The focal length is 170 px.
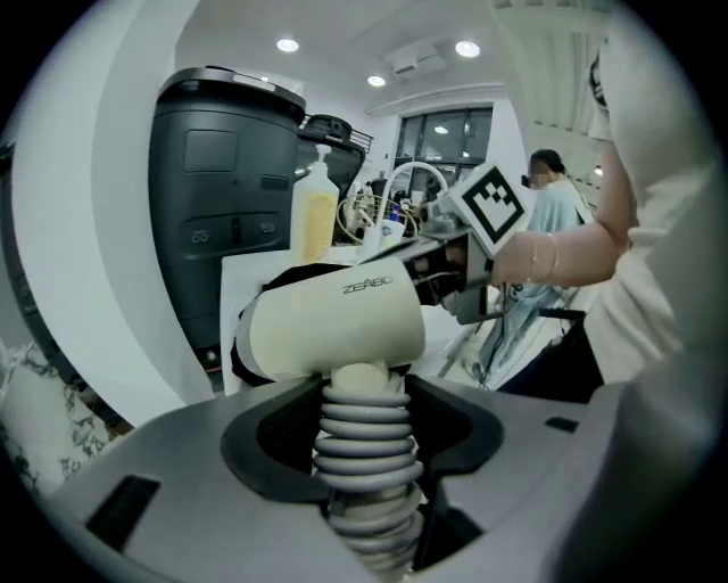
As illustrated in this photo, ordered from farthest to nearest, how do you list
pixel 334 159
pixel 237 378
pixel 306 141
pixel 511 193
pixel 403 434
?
pixel 334 159 → pixel 306 141 → pixel 237 378 → pixel 511 193 → pixel 403 434

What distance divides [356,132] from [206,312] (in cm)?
719.9

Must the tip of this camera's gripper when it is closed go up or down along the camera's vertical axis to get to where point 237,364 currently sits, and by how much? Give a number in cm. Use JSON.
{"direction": "down", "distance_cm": 2.6}

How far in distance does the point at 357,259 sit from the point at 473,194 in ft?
1.625

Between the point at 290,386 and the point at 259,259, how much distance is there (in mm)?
444

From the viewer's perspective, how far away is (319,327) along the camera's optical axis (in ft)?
0.274

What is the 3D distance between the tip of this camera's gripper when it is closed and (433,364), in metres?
0.189

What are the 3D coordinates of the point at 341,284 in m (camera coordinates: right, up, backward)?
(-0.012, 0.004, -0.089)

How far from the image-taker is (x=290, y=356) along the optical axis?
0.085 m

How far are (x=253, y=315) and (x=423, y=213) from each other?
196mm

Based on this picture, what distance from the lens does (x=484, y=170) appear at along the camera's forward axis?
0.110 metres

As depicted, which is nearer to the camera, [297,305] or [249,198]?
[297,305]

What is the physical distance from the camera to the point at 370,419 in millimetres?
69

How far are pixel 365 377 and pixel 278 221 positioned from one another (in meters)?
0.664

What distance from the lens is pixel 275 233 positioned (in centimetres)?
58.9

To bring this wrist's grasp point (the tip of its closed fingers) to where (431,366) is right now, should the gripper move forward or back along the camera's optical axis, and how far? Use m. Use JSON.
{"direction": "forward", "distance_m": 0.141}

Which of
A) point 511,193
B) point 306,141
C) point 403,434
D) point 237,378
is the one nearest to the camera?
point 403,434

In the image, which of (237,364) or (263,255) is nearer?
(237,364)

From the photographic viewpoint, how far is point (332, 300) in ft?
0.282

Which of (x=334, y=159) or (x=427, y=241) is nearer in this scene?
(x=427, y=241)

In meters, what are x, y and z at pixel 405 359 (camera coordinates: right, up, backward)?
(0.023, -0.038, -0.090)

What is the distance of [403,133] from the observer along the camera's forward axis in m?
4.762

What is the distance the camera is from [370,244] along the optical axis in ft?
1.888

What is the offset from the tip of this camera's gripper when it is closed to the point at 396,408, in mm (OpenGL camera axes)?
(8, -5, 35)

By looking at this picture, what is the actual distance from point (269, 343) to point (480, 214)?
179 mm

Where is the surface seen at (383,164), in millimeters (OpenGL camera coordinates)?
(732, 4678, -5460)

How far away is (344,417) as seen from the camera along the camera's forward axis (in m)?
0.071
